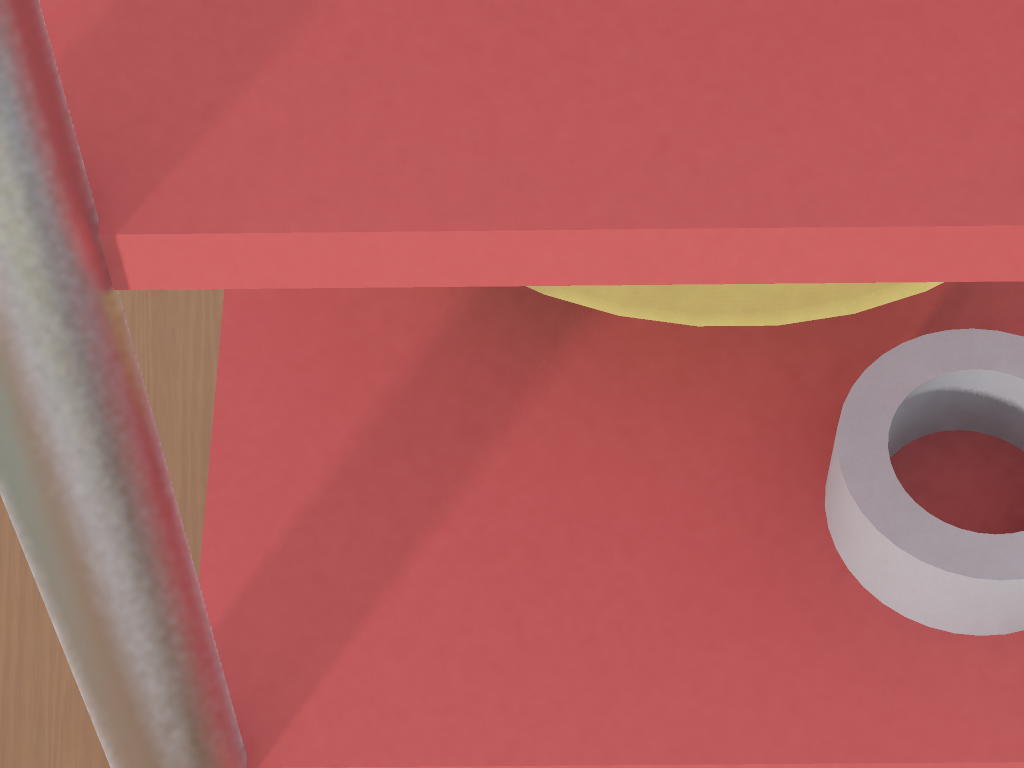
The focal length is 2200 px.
Which is closer to the camera if you compare the point at column 633, row 464 and the point at column 880, row 55?
The point at column 880, row 55.

Find the depth of the point at column 721, row 631.
~14.4 in.

How much depth separates the point at column 1015, row 66 from the point at column 686, row 439?
~5.4 in.

What is the Euclidean distance between the point at column 633, row 464 and the point at column 721, row 631?
~1.4 in.

Could you estimate how far the point at column 672, row 250 is from the camera?
~9.4 in.

Find the distance between the point at column 880, row 55 and the point at column 686, row 439.
~5.7 in.

How much distance lies between the point at column 1015, row 66 and the point at column 672, row 250, point to point?
~1.8 in.

